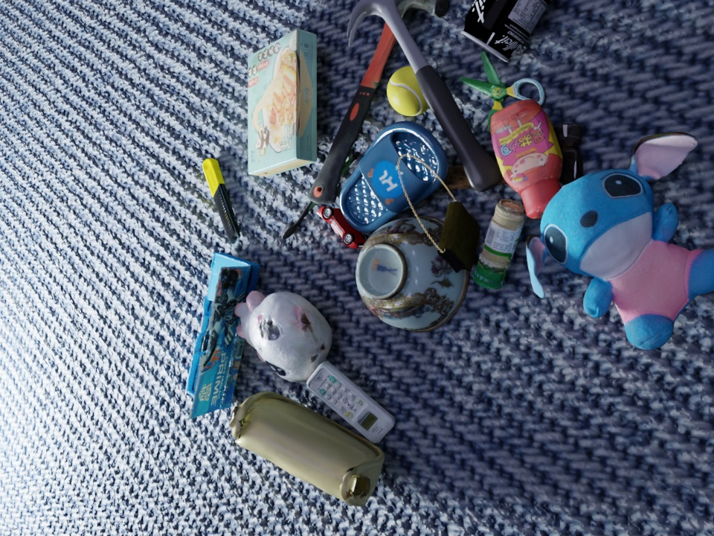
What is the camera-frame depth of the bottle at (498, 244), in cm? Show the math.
Edges: (515, 200), (483, 287)
Actual size across the view: about 11.3 cm
Size in the image = sqrt((515 - 483)^2 + (287 - 200)^2) = 93 px
Focal length: about 680 px
Distance from the camera = focal length * actual size / size in the image = 680 * 11.3 / 93 = 82.6 cm
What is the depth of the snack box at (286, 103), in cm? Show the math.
Edges: (282, 37), (282, 172)
Actual size across the view: about 20.7 cm
Size in the image = 172 - 37 = 135 px
Distance from the camera = focal length * actual size / size in the image = 680 * 20.7 / 135 = 104.3 cm
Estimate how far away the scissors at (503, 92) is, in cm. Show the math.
Edges: (461, 78), (544, 102)
Actual size across the view: about 11.1 cm
Size in the image = sqrt((544 - 461)^2 + (102 - 78)^2) = 86 px
Distance from the camera = focal length * actual size / size in the image = 680 * 11.1 / 86 = 87.8 cm
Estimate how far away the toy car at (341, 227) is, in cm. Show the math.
Edges: (322, 205), (360, 247)
Actual size across the view: about 8.2 cm
Size in the image = sqrt((360 - 322)^2 + (247 - 205)^2) = 57 px
Distance from the camera = focal length * actual size / size in the image = 680 * 8.2 / 57 = 97.8 cm
